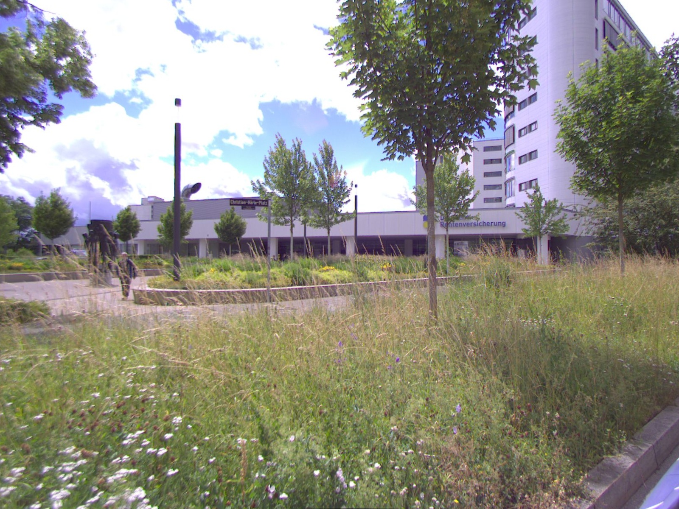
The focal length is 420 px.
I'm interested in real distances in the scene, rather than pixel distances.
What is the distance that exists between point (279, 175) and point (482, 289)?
14.0 m

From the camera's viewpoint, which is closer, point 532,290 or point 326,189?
point 532,290

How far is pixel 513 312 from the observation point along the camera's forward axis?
6230 mm

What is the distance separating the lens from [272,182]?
71.4 ft

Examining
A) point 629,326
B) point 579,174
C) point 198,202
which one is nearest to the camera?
point 629,326

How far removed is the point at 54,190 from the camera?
1267 inches

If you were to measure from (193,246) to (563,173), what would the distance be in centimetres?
4685

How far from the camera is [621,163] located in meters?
10.5

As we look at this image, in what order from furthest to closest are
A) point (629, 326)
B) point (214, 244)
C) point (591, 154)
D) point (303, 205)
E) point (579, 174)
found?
point (214, 244) → point (303, 205) → point (579, 174) → point (591, 154) → point (629, 326)

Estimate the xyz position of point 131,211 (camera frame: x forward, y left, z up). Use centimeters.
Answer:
(3744, 1815, 363)

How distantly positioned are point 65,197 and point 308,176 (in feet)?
68.7

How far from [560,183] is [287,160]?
119 feet

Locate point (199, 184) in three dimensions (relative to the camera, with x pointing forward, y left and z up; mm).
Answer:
(67033, 22049, 10610)

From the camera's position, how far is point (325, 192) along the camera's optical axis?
23.5m

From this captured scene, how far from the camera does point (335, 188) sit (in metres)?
23.1

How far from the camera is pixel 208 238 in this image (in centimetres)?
5415

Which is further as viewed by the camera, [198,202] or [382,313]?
[198,202]

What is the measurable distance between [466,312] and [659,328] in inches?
107

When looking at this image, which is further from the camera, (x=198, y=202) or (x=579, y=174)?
(x=198, y=202)

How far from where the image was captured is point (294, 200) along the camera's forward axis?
20532mm

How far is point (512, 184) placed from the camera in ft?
175

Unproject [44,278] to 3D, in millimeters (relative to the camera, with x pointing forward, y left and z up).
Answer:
(25556, 17432, -1388)

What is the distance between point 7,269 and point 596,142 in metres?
29.4
